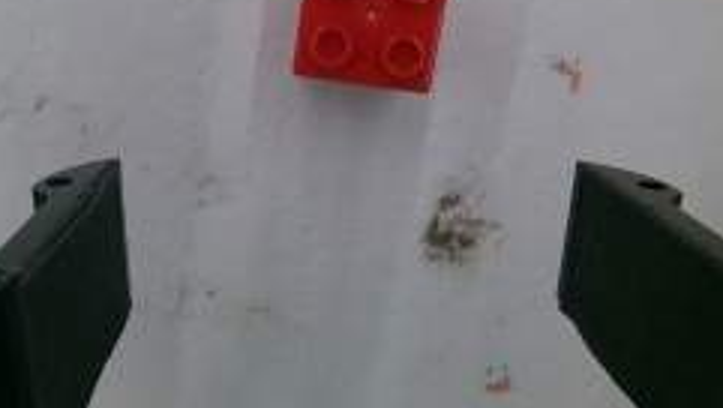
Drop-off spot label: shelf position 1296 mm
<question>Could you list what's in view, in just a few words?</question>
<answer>Red toy brick, two dark gripper fingers, stained white surface.</answer>
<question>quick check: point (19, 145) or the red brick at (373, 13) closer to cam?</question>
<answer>red brick at (373, 13)</answer>
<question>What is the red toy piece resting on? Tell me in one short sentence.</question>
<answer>It is resting on a white, marked-up surface.</answer>
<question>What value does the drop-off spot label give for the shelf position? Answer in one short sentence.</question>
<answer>The label gives a shelf position of 1296 mm.</answer>
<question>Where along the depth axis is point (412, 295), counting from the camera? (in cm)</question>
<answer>20.3</answer>
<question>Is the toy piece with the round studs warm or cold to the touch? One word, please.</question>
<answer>Unknown</answer>
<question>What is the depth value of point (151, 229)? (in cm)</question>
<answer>19.2</answer>
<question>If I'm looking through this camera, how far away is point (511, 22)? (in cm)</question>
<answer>18.5</answer>
